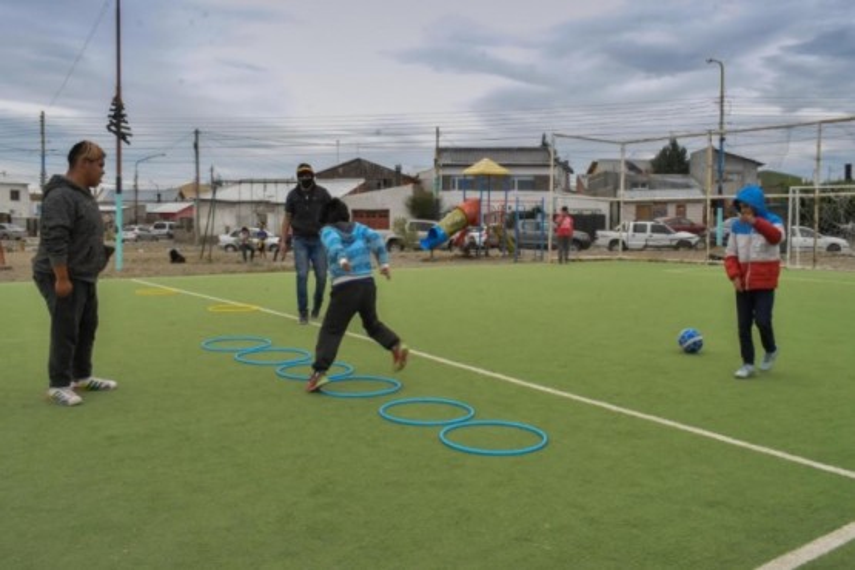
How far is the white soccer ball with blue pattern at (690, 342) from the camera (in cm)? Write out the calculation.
Opposite edges: (690, 327), (690, 354)
Real span ≈ 27.7 cm
Span in pixels = 354 - 327 = 27 px
Focal length ≈ 780 px
Depth = focal length × real span / span in pixels = 780 × 27.7 / 27 = 800.2 cm
